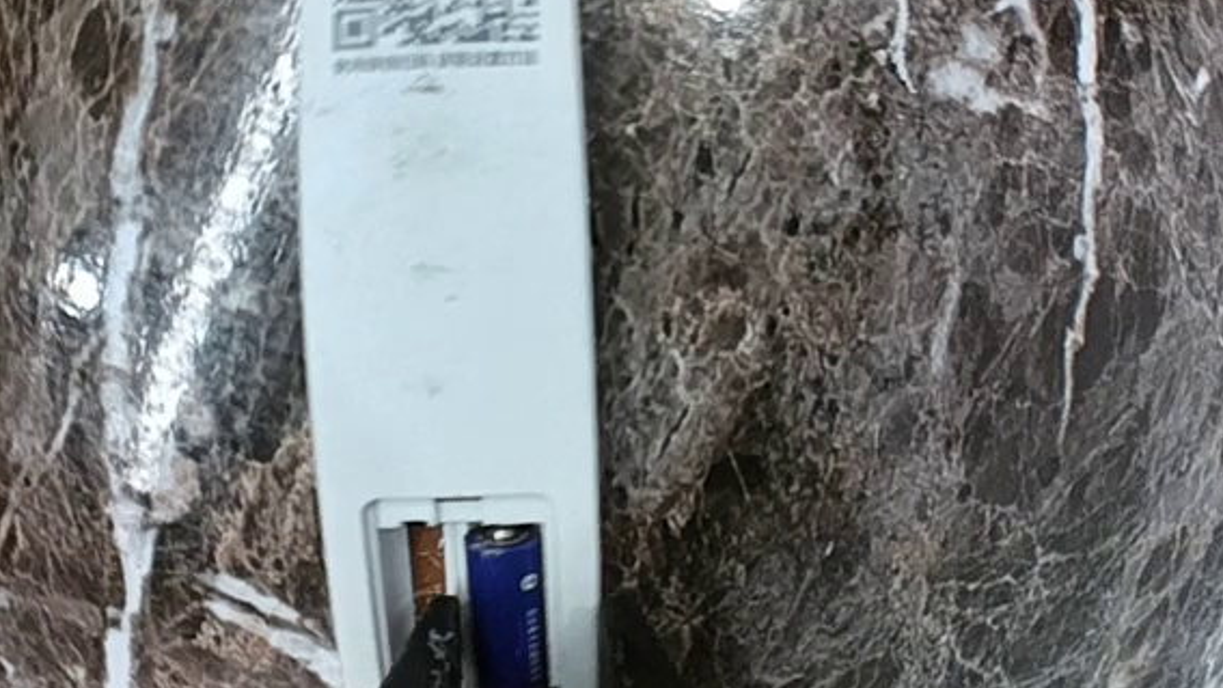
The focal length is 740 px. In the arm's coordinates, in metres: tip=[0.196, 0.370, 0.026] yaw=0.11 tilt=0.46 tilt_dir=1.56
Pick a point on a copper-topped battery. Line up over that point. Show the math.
Copper-topped battery: at (426, 538)
Going straight down, the gripper lands at: (530, 624)
Error right in the picture ~ -0.013 m
Error up in the picture ~ 0.015 m
Picture right, in the arm's axes = (cos(yaw), sin(yaw)) = (cos(0.11), sin(0.11)) = (0.994, 0.110)
Picture up, in the arm's axes = (-sin(yaw), cos(yaw)) = (-0.110, 0.994)
Move = error right * picture right + error up * picture up = -0.013 * (0.994, 0.110) + 0.015 * (-0.110, 0.994) = (-0.015, 0.013) m
Target = tip + move = (0.196, 0.370) + (-0.015, 0.013) = (0.181, 0.383) m
Length of the move = sqrt((-0.015)**2 + 0.013**2) = 0.01985 m
Lined up already (within 0.02 m)? 0.01985 < 0.02, so yes
